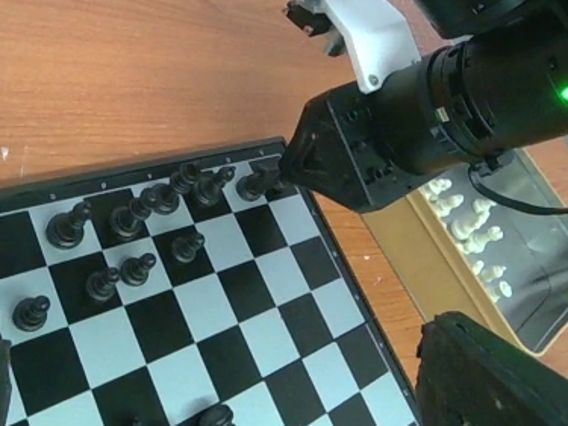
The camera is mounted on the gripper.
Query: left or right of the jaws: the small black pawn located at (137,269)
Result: left
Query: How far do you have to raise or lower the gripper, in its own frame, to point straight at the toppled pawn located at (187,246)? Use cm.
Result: 12.5 centimetres down
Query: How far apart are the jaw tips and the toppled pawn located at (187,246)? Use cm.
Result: 24.0 centimetres
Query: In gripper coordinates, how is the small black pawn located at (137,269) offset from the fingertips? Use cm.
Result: 4.0 centimetres left, 12.3 centimetres down, 18.1 centimetres forward
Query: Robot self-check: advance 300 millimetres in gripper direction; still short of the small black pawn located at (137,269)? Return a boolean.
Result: false
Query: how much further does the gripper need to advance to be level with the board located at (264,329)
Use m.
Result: 0.194 metres
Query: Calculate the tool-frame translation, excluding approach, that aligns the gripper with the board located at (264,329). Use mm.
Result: 30 millimetres right, 175 millimetres down
